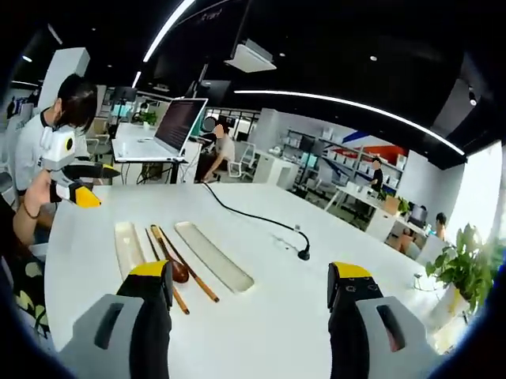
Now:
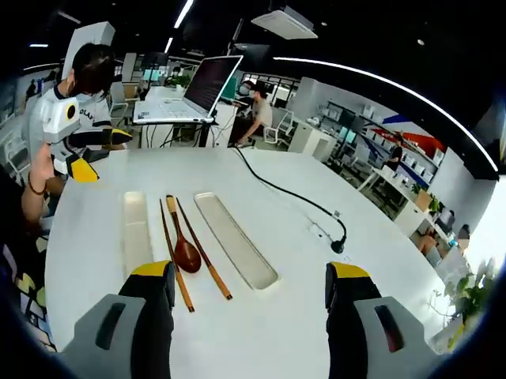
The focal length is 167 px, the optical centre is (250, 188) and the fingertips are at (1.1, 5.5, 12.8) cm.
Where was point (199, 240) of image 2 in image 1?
[184, 258]
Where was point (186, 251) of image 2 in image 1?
[175, 266]
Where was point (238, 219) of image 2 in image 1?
[214, 240]
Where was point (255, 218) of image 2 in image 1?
[228, 239]
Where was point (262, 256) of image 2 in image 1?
[238, 266]
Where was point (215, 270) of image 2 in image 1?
[201, 280]
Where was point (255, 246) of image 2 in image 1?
[231, 260]
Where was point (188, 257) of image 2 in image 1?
[178, 270]
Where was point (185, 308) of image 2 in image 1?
[180, 311]
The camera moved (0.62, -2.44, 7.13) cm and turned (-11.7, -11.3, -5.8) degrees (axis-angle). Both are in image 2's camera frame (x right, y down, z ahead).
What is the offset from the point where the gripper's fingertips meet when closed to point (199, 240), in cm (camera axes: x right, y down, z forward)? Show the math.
Same point in image 1: (184, 258)
Lens distortion: too large to triangulate
Depth by eye ~ 27.3 cm
Right of the camera ~ -8.9 cm
Down from the camera ~ 9.0 cm
Offset = (right, down, depth) - fingertips = (-8.9, 9.0, 27.3) - (1.1, 5.5, 12.8) = (-10.0, 3.5, 14.5) cm
Between the fingers? no
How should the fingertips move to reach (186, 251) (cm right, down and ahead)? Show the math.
Same point in image 1: (175, 266)
Lens distortion: too large to triangulate
Depth by eye ~ 22.6 cm
Right of the camera ~ -9.7 cm
Down from the camera ~ 9.5 cm
Offset = (right, down, depth) - fingertips = (-9.7, 9.5, 22.6) - (1.1, 5.5, 12.8) = (-10.8, 4.0, 9.8) cm
Between the fingers? no
